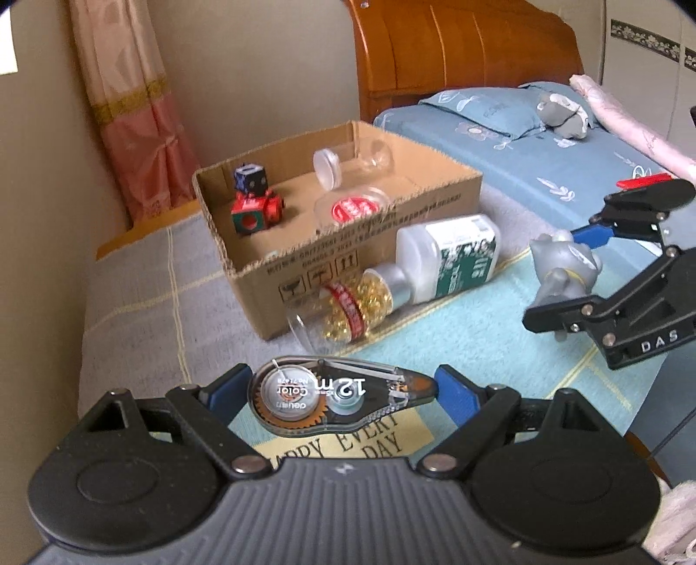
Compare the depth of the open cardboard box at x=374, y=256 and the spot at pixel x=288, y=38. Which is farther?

Between the open cardboard box at x=374, y=256 and the spot at pixel x=288, y=38, the one lying at greater depth is the spot at pixel x=288, y=38.

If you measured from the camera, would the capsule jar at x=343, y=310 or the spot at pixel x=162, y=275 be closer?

Comparing the capsule jar at x=343, y=310 with the spot at pixel x=162, y=275, the nearer to the camera is the capsule jar at x=343, y=310.

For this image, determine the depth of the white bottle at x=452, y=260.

Relative to the camera, the white bottle at x=452, y=260 sits at a depth of 9.6 inches.

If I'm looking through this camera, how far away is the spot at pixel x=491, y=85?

In this image, the depth of the spot at pixel x=491, y=85 is roughly 46.6 inches.

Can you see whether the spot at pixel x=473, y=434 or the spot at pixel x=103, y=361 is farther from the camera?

From the camera's viewpoint, the farther of the spot at pixel x=473, y=434 and the spot at pixel x=103, y=361 is the spot at pixel x=103, y=361.

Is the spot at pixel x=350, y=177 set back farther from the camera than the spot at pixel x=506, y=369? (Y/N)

Y

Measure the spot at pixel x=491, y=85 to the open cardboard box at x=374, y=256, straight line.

The distance of the spot at pixel x=491, y=85 from the open cardboard box at x=374, y=256 is about 58.0 inches.

